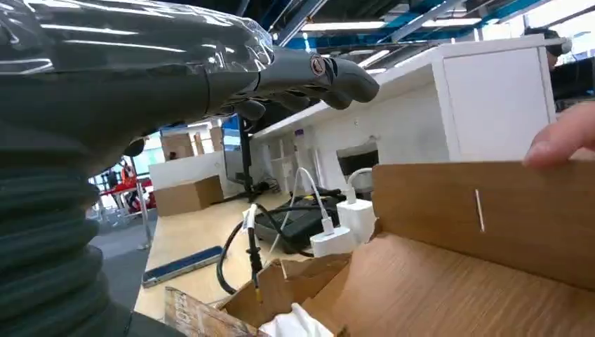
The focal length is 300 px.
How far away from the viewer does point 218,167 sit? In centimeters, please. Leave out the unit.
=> 150.2
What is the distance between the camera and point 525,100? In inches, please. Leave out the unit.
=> 15.5
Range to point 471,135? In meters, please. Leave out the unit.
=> 0.357
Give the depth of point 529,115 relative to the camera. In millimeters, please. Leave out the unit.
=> 395
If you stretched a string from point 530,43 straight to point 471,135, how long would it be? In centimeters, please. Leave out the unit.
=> 17.4
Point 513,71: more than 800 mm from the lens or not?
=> Nope.
